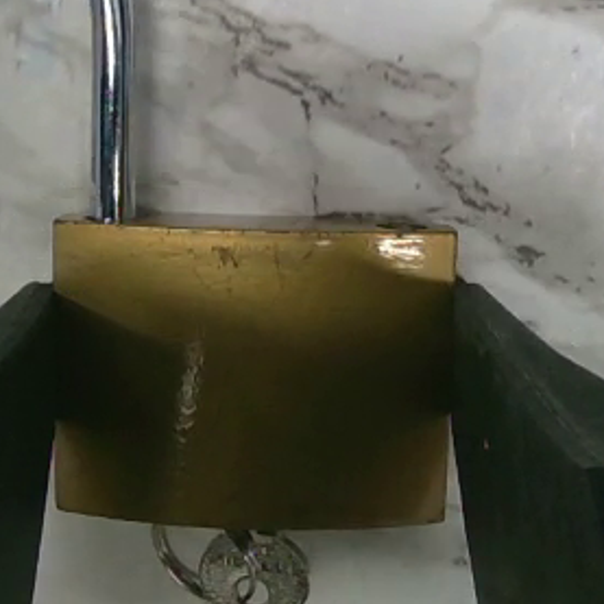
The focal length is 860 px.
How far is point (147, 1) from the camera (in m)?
0.148
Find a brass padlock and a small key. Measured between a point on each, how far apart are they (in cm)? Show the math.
Brass padlock: pixel (249, 376), depth ≈ 13.7 cm
Small key: pixel (249, 572), depth ≈ 15.6 cm
Gap in the image plane ≈ 4.0 cm
Depth gap = 15.6 - 13.7 = 1.9 cm
Total distance = sqrt(gap in the image plane^2 + depth gap^2) = sqrt(4.0^2 + 1.9^2) = 4.4 cm
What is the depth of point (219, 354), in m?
0.136
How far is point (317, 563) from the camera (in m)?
0.160
